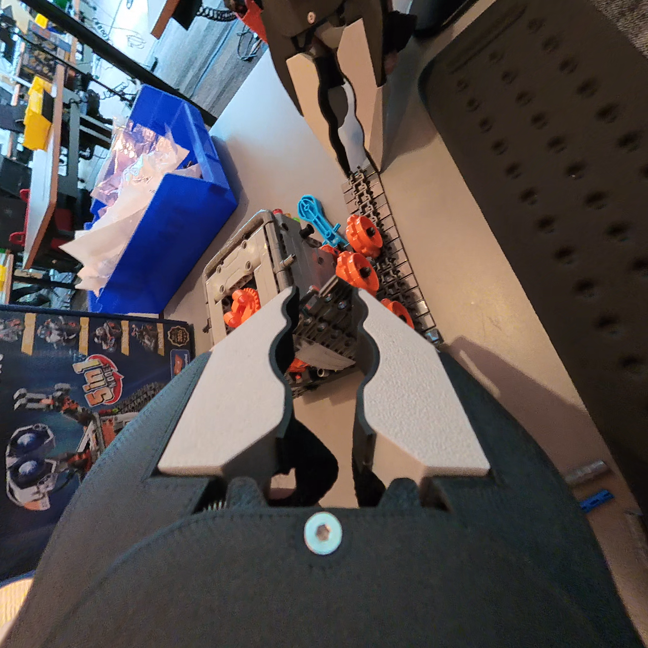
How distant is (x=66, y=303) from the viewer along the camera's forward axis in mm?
4026

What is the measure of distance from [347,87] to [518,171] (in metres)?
0.226

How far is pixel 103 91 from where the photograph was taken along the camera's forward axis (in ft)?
8.959

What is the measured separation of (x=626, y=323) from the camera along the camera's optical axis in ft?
0.495

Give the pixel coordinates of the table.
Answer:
(277,125)

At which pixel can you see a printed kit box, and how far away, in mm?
(62, 411), 329 mm

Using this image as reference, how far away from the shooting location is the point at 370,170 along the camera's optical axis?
28.6 centimetres

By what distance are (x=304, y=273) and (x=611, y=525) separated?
0.217m

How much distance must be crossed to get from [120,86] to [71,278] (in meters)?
2.306

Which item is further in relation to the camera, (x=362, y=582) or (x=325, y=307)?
(x=325, y=307)

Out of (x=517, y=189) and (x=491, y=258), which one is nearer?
(x=517, y=189)

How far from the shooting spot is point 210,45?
231.8cm

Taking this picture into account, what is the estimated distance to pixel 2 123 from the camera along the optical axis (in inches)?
100.14

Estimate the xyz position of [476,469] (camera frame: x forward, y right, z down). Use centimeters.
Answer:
(6.2, 3.2, 3.0)

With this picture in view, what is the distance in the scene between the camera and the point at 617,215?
15.7cm

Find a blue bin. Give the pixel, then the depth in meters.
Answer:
(167,235), 0.414 meters

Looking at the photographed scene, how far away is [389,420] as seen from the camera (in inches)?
2.85

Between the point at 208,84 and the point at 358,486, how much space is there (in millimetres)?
2906

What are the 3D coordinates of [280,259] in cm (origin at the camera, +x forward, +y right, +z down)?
(18.4, -2.6, -3.9)
